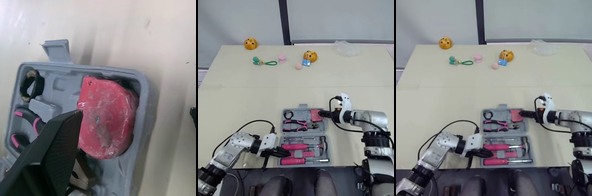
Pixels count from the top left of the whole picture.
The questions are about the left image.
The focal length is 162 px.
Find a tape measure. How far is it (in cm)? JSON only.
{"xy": [106, 123], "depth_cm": 11.1}
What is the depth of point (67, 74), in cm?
16.1
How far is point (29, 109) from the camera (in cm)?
19.2
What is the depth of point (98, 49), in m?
0.149
